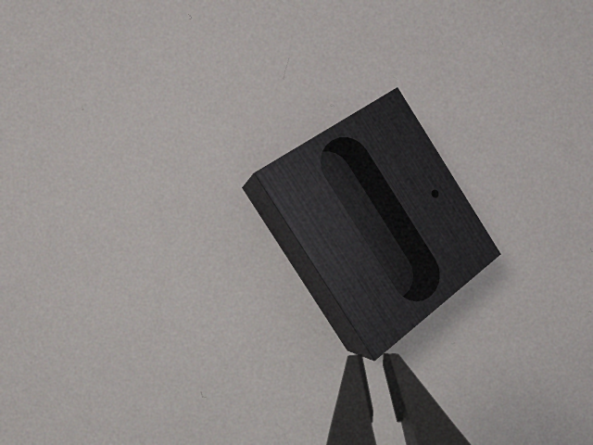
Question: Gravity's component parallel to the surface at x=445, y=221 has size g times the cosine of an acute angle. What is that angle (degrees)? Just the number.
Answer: 90

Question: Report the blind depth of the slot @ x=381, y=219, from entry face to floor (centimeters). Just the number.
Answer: 2.5

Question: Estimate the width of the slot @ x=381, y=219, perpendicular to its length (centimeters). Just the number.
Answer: 2.7

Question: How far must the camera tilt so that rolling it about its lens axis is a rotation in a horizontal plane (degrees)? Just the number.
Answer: 18

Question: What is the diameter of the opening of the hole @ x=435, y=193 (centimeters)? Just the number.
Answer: 0.4

